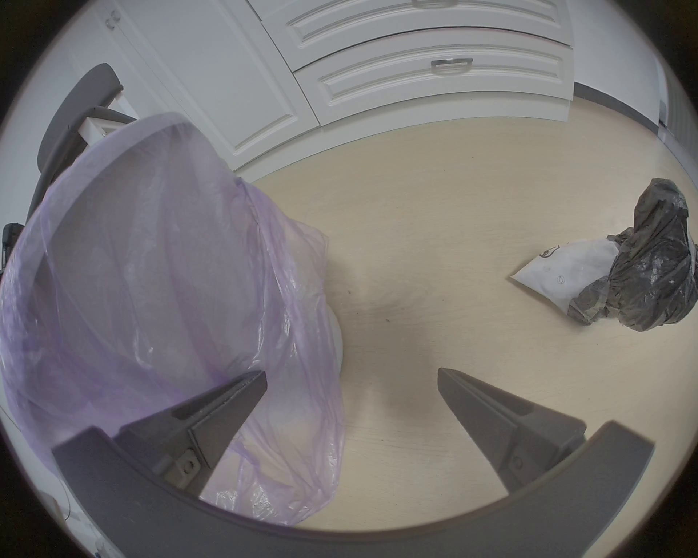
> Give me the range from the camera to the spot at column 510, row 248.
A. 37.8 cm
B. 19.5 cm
B
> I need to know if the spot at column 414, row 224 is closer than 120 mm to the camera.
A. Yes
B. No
B
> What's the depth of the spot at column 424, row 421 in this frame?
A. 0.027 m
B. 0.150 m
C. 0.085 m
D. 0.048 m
B
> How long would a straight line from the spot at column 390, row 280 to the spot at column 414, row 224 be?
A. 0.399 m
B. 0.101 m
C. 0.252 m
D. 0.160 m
B
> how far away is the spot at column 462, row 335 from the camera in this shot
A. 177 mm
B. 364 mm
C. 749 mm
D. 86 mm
A
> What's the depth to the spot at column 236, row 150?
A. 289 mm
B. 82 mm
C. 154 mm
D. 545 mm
D
